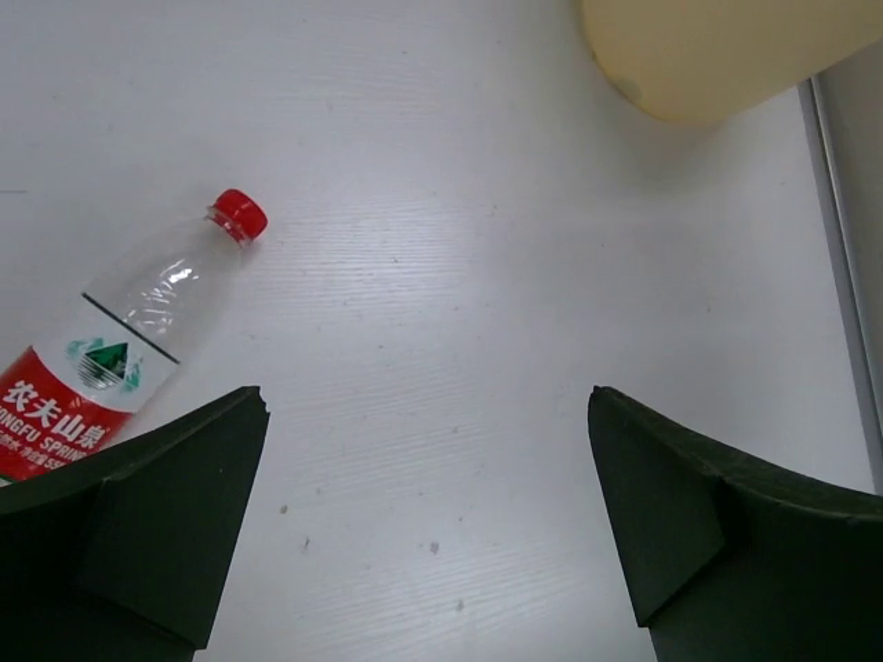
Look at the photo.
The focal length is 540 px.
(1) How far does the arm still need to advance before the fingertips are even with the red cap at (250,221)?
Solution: 17.8 cm
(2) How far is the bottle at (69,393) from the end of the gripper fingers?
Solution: 21.5 cm
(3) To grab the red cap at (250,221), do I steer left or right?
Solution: left
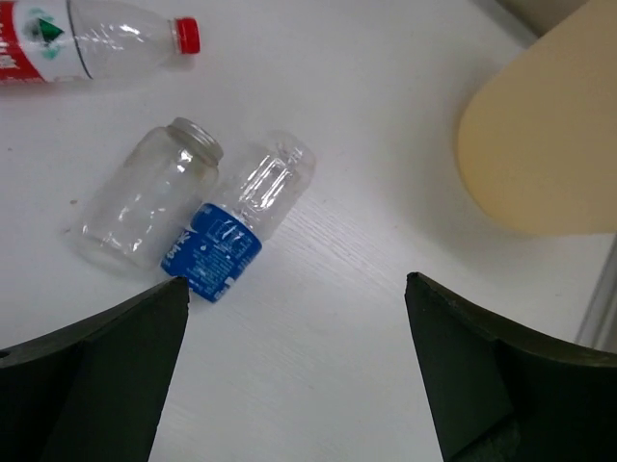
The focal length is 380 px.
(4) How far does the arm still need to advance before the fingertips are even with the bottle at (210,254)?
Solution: 11.1 cm
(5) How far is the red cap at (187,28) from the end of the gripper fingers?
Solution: 31.8 cm
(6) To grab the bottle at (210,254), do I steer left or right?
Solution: left
